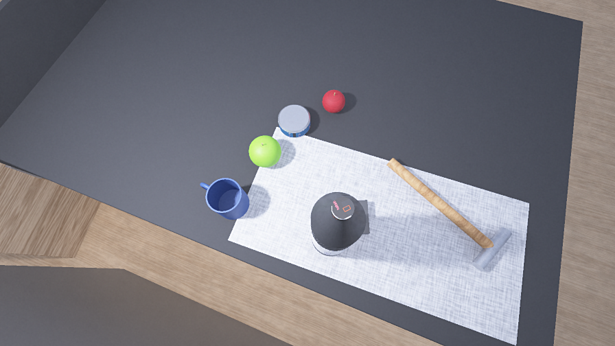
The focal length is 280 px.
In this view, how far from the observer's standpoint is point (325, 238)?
43.0 cm

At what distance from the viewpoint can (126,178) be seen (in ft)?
2.397

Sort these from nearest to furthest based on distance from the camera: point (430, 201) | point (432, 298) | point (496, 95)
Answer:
point (432, 298)
point (430, 201)
point (496, 95)

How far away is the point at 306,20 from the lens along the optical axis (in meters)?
0.896

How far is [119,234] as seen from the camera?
1.595m

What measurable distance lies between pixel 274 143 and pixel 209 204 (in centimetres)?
20.4

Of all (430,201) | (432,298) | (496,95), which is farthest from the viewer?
(496,95)

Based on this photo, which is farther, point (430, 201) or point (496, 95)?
point (496, 95)

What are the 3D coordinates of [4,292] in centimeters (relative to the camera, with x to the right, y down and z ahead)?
(-81.6, 32.1, 76.7)

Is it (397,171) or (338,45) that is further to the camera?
(338,45)

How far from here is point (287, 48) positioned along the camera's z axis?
861 millimetres

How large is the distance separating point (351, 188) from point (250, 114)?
34.1 cm

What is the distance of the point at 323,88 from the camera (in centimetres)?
81.0

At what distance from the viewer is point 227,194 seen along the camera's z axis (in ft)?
2.311

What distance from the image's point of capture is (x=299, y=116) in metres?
0.739

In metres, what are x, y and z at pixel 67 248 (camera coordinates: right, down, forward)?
(-1.261, 0.395, 1.497)

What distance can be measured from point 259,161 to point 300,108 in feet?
0.605

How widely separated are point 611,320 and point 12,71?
2584mm

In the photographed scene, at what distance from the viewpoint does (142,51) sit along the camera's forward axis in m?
0.869

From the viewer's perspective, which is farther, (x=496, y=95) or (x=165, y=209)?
(x=496, y=95)

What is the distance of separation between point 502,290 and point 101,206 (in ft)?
6.305

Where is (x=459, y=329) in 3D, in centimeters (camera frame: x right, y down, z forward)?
(32.1, 33.0, 60.1)

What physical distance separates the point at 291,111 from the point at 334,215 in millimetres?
436
